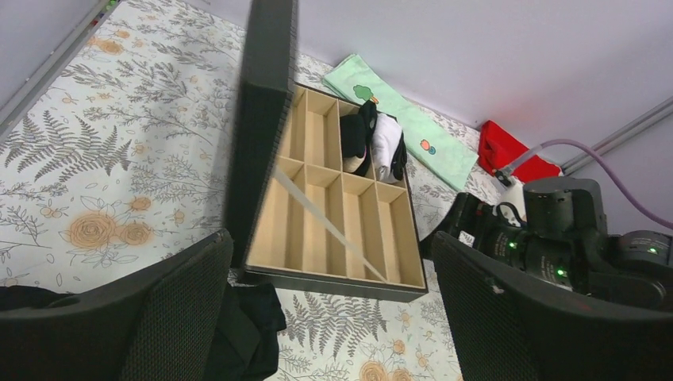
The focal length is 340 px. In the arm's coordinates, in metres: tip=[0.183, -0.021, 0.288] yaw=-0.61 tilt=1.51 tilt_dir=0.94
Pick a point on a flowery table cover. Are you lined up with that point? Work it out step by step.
Flowery table cover: at (115, 150)
Going straight down, the gripper lands at: (241, 340)
Error right in the image ≈ -0.182 m
Error up in the image ≈ 0.219 m
Image right, in the arm's axes = (cos(yaw), sin(yaw)) = (cos(-0.61), sin(-0.61)) = (0.820, -0.573)
Image up, in the arm's axes = (-sin(yaw), cos(yaw)) = (0.573, 0.820)
Move = error right * image right + error up * image up = -0.182 * (0.820, -0.573) + 0.219 * (0.573, 0.820) = (-0.024, 0.284) m
Goal = tip + move = (0.183, -0.021) + (-0.024, 0.284) = (0.159, 0.263) m
Distance to move = sqrt((-0.024)^2 + 0.284^2) = 0.285 m
Lined up (within 0.02 m)? 0.285 >= 0.02, so no
